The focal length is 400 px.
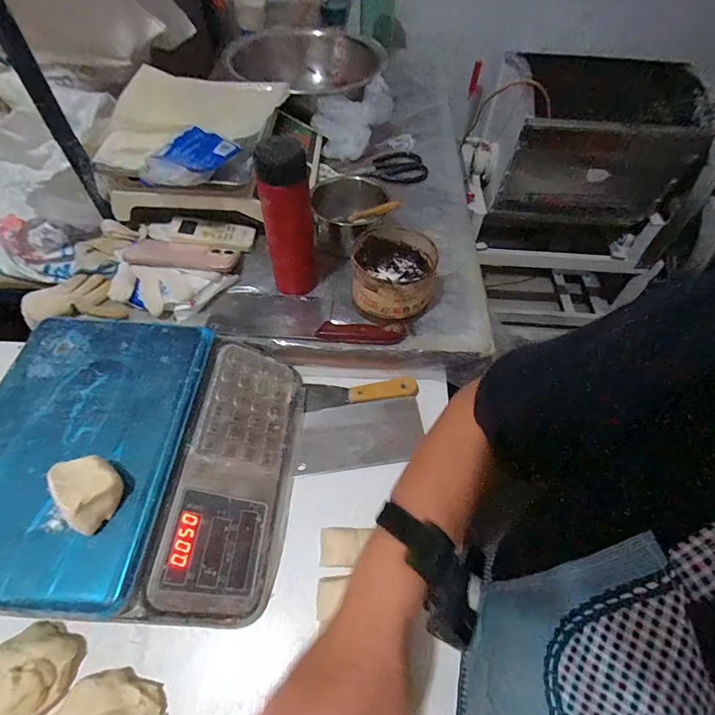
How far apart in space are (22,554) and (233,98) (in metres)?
0.822

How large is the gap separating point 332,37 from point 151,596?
1237 mm

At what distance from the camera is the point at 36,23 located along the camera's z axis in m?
0.790

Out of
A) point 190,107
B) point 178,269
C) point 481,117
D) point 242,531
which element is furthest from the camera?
point 481,117

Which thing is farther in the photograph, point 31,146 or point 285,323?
point 31,146

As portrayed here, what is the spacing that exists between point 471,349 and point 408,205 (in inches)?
13.33

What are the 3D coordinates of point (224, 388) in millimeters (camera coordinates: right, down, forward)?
(-171, 39, 512)

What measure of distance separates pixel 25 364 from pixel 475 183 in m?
1.434

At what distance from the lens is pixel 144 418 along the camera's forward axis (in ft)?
1.485

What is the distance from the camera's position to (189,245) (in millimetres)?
668

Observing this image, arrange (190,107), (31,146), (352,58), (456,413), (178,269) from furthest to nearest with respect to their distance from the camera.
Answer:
(352,58), (31,146), (190,107), (178,269), (456,413)

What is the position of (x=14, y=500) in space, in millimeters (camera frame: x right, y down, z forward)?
(-348, 145, 402)

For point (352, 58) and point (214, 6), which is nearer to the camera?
point (352, 58)

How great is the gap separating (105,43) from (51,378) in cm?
76.8

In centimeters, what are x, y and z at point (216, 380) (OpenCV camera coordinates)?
(-18.1, 2.9, 50.9)

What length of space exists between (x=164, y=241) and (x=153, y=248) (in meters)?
0.024

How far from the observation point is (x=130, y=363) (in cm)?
49.4

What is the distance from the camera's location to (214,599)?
15.99 inches

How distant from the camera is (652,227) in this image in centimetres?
145.7

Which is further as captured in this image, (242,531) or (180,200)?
(180,200)

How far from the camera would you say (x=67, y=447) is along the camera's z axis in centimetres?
43.1

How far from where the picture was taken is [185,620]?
0.386 metres

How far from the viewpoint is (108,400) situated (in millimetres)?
465
